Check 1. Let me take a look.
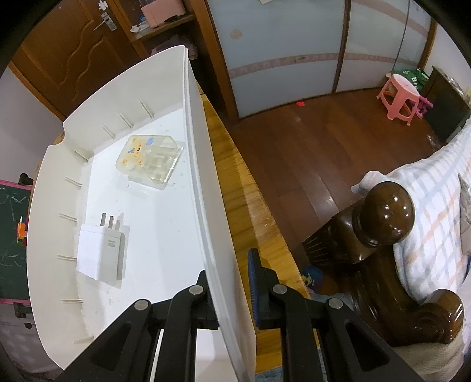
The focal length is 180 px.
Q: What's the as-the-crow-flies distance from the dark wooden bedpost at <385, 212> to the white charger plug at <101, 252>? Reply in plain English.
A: 15.0in
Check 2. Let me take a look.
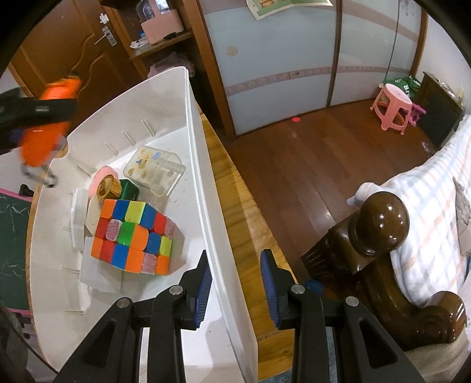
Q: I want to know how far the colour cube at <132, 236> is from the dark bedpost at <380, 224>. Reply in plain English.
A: Around 13.1in, point to point.
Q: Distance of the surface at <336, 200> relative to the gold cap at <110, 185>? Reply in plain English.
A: Best guess: 35.9in.
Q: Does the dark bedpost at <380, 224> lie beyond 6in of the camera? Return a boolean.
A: true
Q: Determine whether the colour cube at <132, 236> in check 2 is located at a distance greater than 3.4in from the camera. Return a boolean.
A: true
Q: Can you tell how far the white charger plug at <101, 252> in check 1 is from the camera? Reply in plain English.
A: Roughly 5.4in from the viewpoint.
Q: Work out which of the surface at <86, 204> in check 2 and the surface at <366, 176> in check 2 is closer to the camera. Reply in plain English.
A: The surface at <86, 204> in check 2, by the look of it.
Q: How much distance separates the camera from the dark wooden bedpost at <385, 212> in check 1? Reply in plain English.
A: It's about 8.7in away.
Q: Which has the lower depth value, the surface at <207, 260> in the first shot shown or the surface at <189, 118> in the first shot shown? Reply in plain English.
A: Pretty sure it's the surface at <207, 260> in the first shot shown.
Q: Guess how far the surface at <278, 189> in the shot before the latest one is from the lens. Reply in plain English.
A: Somewhere near 32.9in.
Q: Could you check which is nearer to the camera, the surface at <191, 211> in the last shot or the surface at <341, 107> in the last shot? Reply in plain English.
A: The surface at <191, 211> in the last shot is closer to the camera.
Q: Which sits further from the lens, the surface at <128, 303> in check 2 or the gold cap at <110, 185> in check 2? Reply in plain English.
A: Looks like the gold cap at <110, 185> in check 2.
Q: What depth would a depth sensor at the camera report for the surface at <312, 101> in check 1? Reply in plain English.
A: Looks like 38.8in.
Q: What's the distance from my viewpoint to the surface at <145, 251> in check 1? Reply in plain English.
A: Somewhere near 6.2in.
